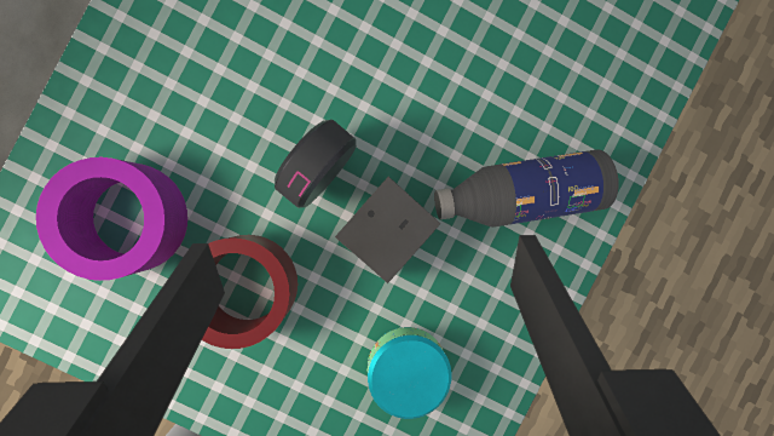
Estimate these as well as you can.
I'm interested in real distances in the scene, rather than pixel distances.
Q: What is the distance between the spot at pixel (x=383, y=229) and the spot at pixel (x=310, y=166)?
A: 3.5 inches
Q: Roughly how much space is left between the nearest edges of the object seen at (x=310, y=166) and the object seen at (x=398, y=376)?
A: 6.1 inches
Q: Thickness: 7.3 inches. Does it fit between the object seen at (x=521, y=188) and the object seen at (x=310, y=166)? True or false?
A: false
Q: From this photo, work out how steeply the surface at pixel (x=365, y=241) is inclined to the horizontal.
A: 0 deg
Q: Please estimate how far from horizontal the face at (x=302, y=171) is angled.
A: 17 deg
